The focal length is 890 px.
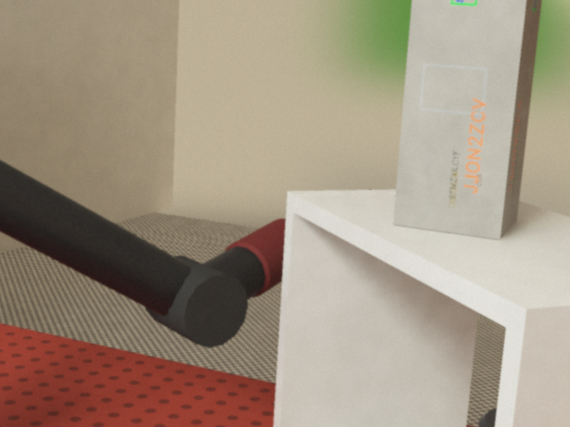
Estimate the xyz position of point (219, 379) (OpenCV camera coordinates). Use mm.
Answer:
(-73, 185, 993)

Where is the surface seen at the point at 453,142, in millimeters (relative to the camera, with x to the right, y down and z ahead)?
(116, -49, 609)

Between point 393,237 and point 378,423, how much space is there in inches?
10.94

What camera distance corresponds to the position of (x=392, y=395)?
0.812m

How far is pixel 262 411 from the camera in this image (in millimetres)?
915

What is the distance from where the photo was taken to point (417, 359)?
814mm

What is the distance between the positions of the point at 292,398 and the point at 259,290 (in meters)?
0.099

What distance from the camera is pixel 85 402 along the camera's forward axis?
2.998 ft

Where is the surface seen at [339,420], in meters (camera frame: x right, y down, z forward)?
(0.049, 0.186, 0.796)

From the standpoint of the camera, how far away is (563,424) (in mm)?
479

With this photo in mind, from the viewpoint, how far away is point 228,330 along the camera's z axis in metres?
0.731

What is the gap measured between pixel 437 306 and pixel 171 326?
24.5 cm

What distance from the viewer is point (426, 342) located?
81.4 cm

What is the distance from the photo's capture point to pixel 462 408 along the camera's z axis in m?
0.846

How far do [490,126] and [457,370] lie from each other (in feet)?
1.033

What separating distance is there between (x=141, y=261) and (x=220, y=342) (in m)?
0.095

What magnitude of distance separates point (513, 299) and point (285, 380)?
335 mm

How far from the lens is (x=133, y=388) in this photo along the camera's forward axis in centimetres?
95.5
